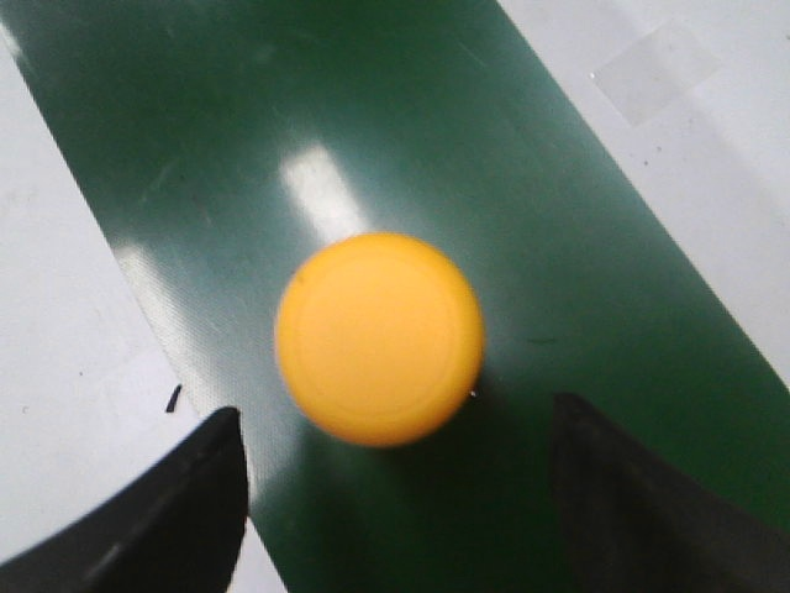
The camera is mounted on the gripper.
object width the lowest yellow button = 24 mm.
the lowest yellow button observed depth = 68 mm.
